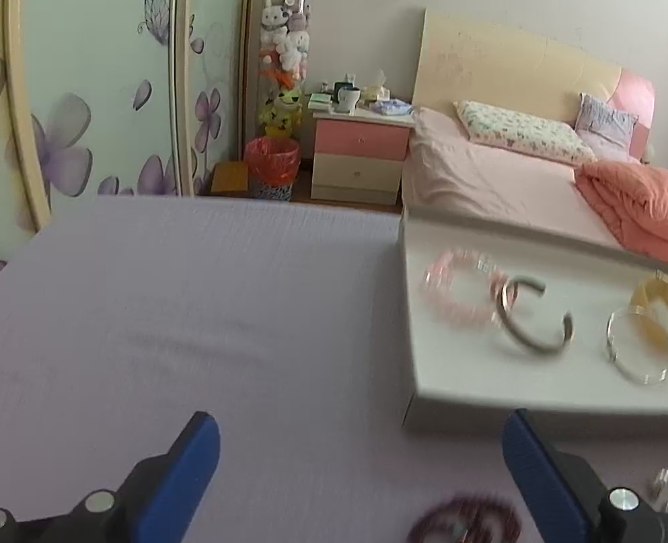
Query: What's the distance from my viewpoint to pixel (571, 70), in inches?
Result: 71.2 inches.
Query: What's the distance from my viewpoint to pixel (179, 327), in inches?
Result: 10.2 inches.
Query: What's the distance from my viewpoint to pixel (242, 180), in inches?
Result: 66.1 inches.
